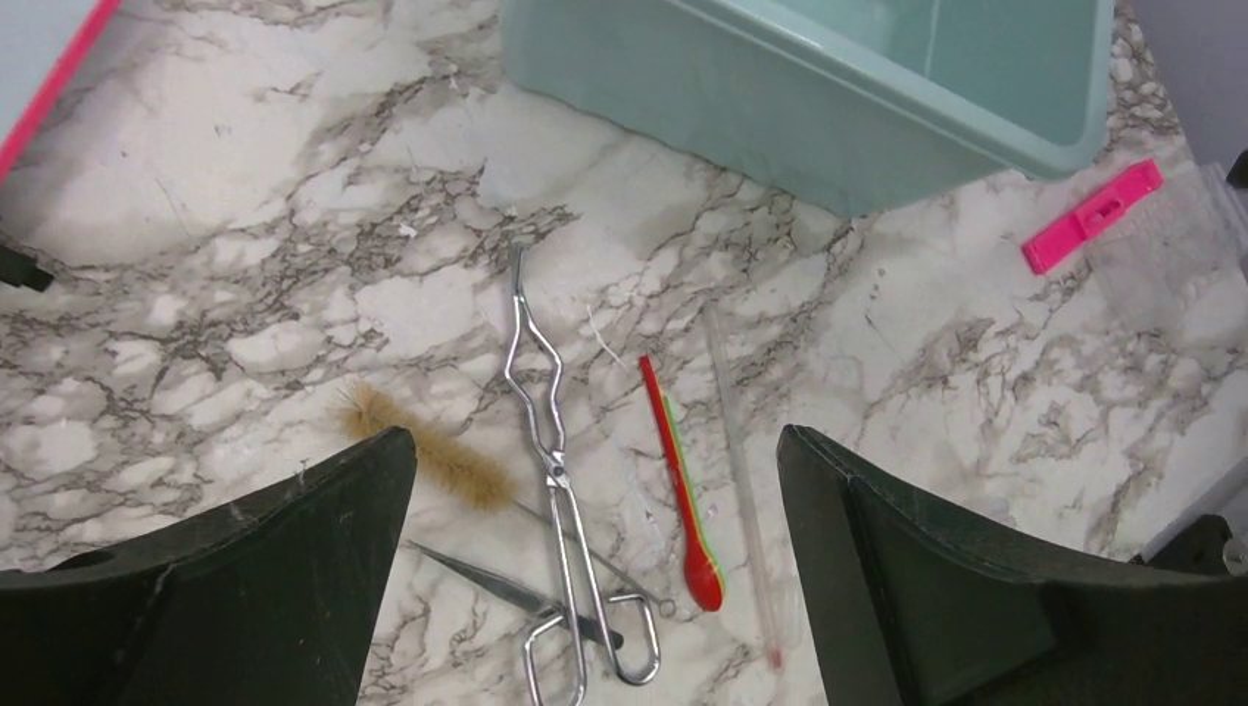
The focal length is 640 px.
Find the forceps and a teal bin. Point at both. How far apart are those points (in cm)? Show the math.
Forceps: pixel (551, 455), depth ≈ 33.1 cm
Teal bin: pixel (824, 131), depth ≈ 30.2 cm
Offset across the image ≈ 20.7 cm
Depth offset = 33.1 - 30.2 = 2.9 cm
Distance = sqrt(offset across the image^2 + depth offset^2) = sqrt(20.7^2 + 2.9^2) = 20.9 cm
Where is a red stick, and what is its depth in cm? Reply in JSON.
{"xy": [680, 486], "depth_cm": 35.3}
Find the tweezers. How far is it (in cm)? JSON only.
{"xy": [486, 583], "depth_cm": 30.8}
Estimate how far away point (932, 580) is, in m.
0.078
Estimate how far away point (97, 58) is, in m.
0.288
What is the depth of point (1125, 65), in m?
0.536
